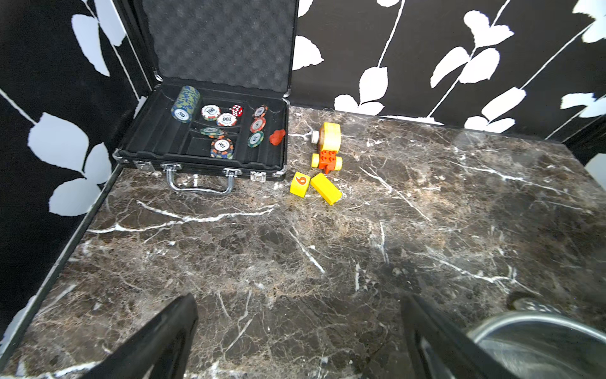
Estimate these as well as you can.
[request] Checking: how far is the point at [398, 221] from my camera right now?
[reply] About 396 millimeters
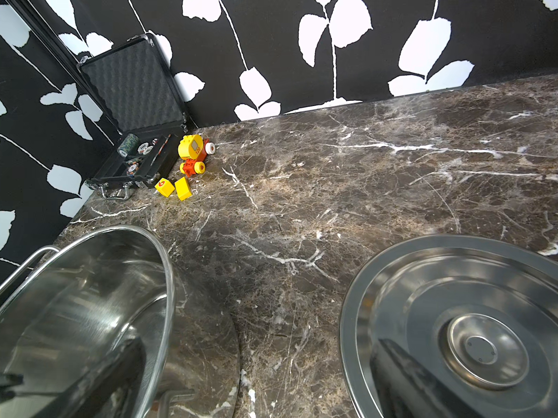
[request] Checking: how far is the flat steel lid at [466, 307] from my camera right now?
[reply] About 271 millimeters
